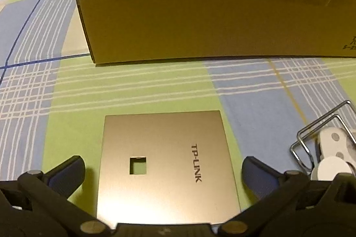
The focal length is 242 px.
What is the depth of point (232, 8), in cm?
18.5
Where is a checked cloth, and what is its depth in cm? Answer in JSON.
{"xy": [40, 88], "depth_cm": 21.1}
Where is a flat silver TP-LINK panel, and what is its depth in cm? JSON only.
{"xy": [167, 166], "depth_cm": 15.3}
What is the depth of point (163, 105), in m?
0.20
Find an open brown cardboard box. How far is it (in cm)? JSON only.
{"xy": [229, 1], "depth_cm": 18.0}
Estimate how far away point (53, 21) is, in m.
0.29
